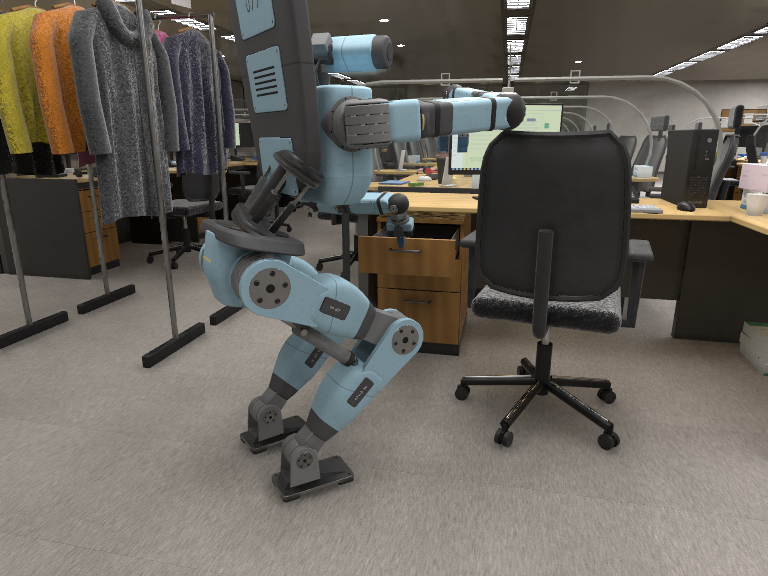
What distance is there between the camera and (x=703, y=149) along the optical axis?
2275 mm

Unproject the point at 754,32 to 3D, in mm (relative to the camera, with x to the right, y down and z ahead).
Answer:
(5377, -3708, 7792)

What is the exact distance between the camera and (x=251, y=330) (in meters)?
2.918

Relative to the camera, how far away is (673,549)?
4.514ft

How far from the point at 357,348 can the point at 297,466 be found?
38.3cm

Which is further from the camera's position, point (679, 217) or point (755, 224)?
point (679, 217)

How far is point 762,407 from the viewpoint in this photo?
2.101 meters

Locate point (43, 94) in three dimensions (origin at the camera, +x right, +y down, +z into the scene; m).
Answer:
(-1.354, -0.770, 2.136)

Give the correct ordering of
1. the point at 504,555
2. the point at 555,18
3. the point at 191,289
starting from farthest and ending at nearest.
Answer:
the point at 555,18
the point at 191,289
the point at 504,555

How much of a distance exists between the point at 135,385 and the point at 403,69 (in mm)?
11545

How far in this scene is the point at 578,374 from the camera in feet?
7.835

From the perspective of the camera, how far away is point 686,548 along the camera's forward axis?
4.526 ft

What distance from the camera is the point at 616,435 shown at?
1.811 m

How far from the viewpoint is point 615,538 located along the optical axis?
1.413 m

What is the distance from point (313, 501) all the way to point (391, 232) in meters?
0.966

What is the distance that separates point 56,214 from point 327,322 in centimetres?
330.2

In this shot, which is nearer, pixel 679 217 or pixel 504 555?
pixel 504 555

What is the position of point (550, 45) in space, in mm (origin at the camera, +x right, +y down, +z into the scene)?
(2806, -4087, 9049)

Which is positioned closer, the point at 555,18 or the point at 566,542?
the point at 566,542

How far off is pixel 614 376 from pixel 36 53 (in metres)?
2.727

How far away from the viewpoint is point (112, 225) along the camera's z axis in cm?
421.9

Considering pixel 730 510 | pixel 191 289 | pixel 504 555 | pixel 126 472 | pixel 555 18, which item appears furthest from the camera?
pixel 555 18

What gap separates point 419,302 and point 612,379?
908mm
